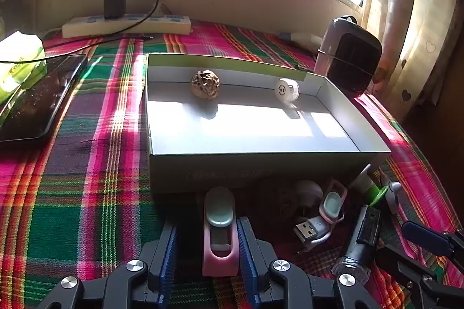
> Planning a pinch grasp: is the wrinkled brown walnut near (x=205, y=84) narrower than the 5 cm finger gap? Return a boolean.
True
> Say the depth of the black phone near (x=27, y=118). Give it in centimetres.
14.8 cm
